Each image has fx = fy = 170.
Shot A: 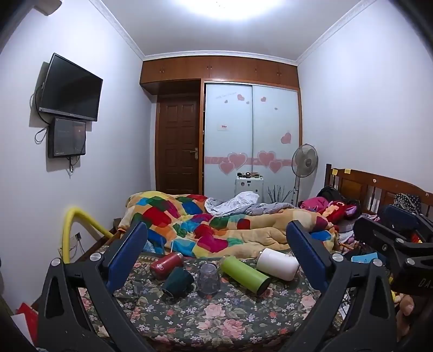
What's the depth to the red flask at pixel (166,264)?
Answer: I'd estimate 46.4 cm.
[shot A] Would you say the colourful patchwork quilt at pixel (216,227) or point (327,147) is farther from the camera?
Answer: Point (327,147).
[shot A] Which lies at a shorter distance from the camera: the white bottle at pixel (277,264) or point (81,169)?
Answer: The closer one is the white bottle at pixel (277,264).
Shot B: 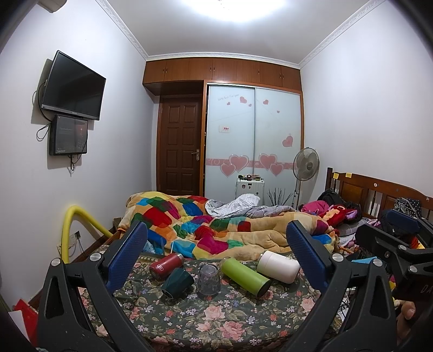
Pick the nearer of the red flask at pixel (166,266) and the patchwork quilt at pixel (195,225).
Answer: It looks like the red flask is nearer.
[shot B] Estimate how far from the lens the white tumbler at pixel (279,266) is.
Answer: Somewhere near 42.6 cm.
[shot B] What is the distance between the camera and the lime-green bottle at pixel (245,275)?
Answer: Close to 41.7 cm.
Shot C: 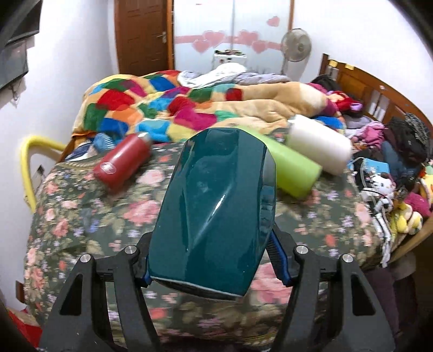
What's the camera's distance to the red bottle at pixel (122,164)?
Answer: Close to 23.9 cm.
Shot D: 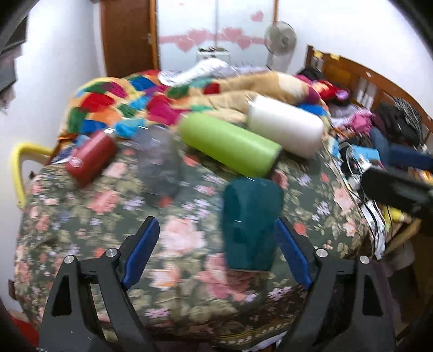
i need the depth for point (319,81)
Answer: The camera is 86.1 cm from point (319,81).
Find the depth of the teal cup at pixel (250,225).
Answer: About 13.8 cm.
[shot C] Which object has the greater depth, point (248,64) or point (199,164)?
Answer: Point (248,64), I'd say.
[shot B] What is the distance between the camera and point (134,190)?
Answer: That's 226.8 cm.
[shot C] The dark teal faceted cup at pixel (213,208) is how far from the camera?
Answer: That's 6.9 cm.
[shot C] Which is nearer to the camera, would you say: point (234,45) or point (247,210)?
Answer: Point (247,210), by the look of it.
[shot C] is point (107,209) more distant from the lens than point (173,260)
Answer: yes
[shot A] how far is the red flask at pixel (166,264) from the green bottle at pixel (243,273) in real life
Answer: Roughly 24.5 cm.
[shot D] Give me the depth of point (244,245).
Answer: Somewhere near 13.3 cm.
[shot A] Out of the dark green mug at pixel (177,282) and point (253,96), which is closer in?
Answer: The dark green mug at pixel (177,282), by the look of it.
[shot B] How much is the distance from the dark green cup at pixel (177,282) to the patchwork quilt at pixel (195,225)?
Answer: About 63.6 cm.
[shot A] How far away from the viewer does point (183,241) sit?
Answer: The depth is 81.0 cm.
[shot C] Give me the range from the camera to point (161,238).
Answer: Close to 7.0 cm.
